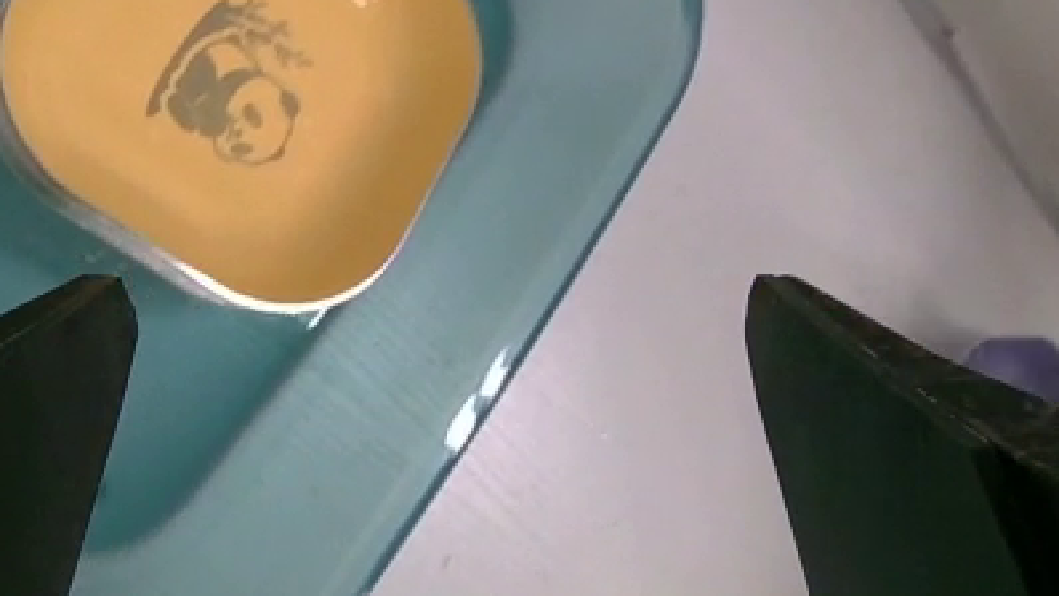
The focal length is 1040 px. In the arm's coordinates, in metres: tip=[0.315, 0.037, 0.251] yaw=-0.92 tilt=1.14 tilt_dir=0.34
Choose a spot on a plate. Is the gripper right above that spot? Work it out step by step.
Plate: at (235, 59)
Going straight down, the gripper lands at: (60, 322)
Offset right in the picture ≈ 0.045 m
Offset up in the picture ≈ 0.089 m
Picture right, in the arm's axes = (cos(yaw), sin(yaw)) = (cos(-0.92), sin(-0.92)) = (0.606, -0.796)
Picture up, in the arm's axes = (-sin(yaw), cos(yaw)) = (0.796, 0.606)
Move = offset right * picture right + offset up * picture up = 0.045 * (0.606, -0.796) + 0.089 * (0.796, 0.606) = (0.098, 0.018) m
Goal = tip + move = (0.315, 0.037) + (0.098, 0.018) = (0.413, 0.055) m
Length of the move = sqrt(0.098^2 + 0.018^2) = 0.100 m
Lined up (within 0.02 m)? 0.100 >= 0.02, so no
